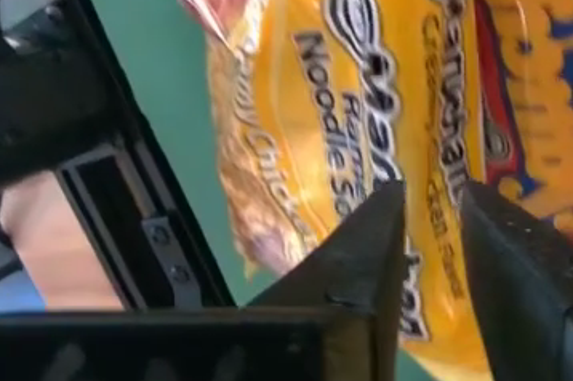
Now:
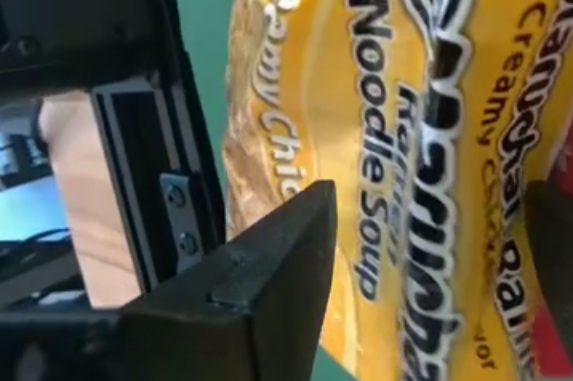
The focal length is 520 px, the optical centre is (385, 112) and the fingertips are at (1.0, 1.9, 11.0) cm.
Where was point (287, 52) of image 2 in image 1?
[256, 83]
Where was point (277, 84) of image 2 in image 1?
[253, 109]
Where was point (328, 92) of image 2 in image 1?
[293, 107]
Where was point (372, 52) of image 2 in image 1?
[318, 71]
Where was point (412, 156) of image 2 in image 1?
[363, 140]
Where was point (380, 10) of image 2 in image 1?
[317, 41]
